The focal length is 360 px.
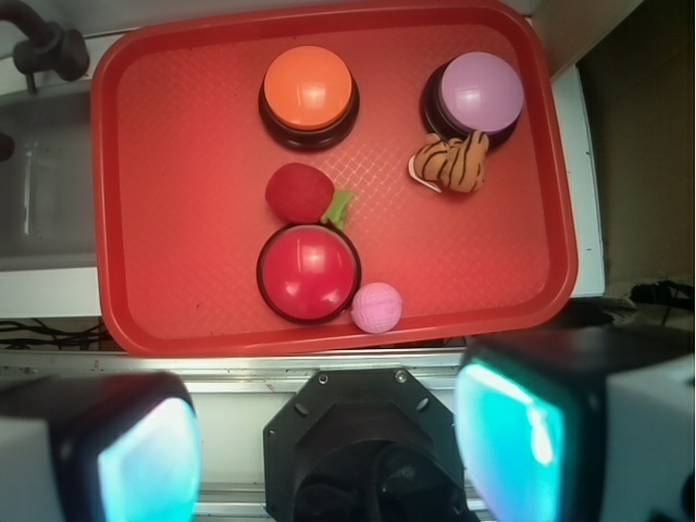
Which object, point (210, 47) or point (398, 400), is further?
point (210, 47)

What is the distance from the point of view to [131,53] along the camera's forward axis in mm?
316

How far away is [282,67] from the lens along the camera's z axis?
0.284 m

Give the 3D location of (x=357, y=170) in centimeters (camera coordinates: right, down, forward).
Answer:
(2.3, -8.4, 31.5)

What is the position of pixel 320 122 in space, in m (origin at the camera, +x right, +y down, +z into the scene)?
(-0.008, -0.116, 0.286)

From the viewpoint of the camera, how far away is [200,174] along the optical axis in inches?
12.33

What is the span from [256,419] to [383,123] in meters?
0.279

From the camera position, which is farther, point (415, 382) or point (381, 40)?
point (381, 40)

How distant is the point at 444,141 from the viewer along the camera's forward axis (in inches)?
11.35

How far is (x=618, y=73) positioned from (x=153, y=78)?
1.388ft

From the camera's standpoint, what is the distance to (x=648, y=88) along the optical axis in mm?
262

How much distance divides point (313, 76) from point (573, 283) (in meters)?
0.280

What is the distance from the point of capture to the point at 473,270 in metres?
0.311

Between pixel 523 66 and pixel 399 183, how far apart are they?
0.548 ft

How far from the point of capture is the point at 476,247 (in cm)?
31.2

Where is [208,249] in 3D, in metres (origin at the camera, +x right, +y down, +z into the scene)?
(-0.106, -0.014, 0.309)

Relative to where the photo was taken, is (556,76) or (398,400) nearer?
(398,400)

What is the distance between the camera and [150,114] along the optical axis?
0.316 m

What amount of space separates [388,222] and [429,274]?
2.24 inches

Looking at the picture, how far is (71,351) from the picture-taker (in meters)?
0.303

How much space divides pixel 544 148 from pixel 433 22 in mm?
157
